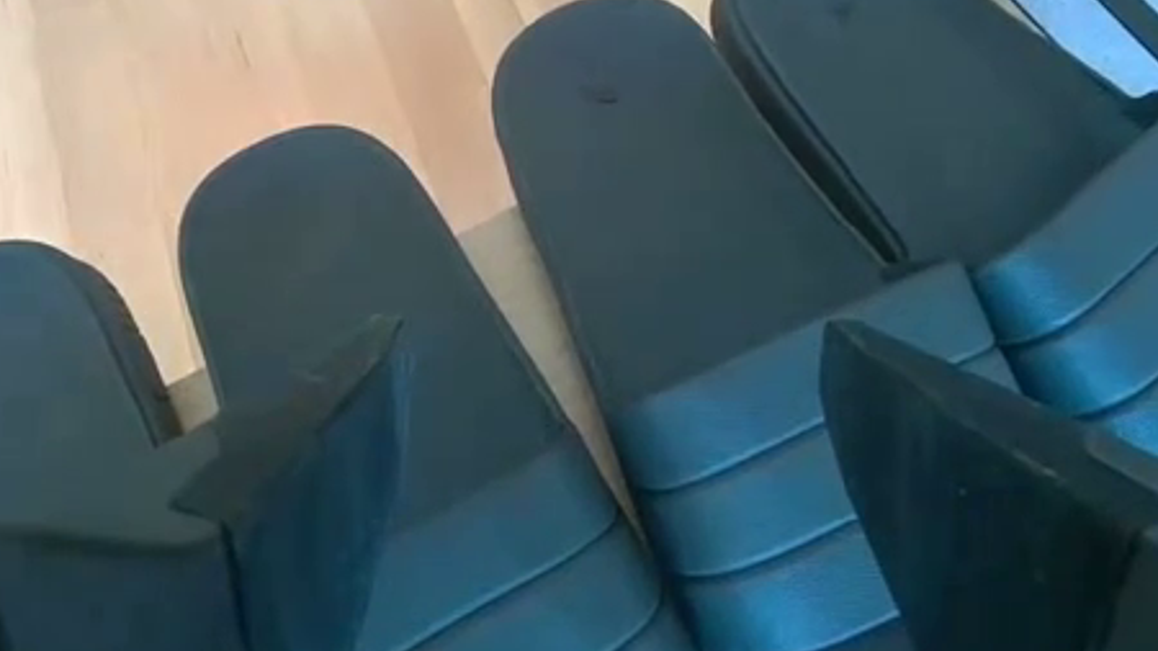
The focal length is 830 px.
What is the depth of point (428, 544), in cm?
17.5
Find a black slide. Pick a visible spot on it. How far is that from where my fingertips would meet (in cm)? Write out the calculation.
Where the fingertips would meet: pixel (618, 380), depth ≈ 10.9 cm
Black slide: pixel (703, 256), depth ≈ 22.8 cm
Ahead = object depth - fingertip depth = 22.8 - 10.9 = 11.9 cm
Right of the fingertips ≈ 3.5 cm
Down from the fingertips ≈ -1.4 cm
Distance = sqrt(ahead^2 + right^2 + down^2) = sqrt(11.9^2 + 3.5^2 + (-1.4)^2) = 12.5 cm
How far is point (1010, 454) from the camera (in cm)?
6.9
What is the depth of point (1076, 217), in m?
0.191
